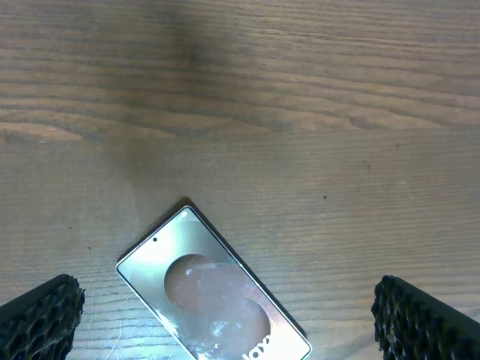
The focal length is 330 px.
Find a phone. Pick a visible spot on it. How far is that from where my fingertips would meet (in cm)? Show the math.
Where the fingertips would meet: at (227, 295), depth ≈ 9.5 cm
Phone: at (191, 280), depth ≈ 26.0 cm
Forward = object depth - fingertip depth = 26.0 - 9.5 = 16.5 cm
Right of the fingertips ≈ -3.0 cm
Down from the fingertips ≈ 4.6 cm
Distance = √(forward² + right² + down²) = √(16.5² + (-3.0)² + 4.6²) = 17.4 cm
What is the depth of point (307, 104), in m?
0.30
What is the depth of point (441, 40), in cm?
33.4
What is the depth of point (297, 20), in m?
0.31
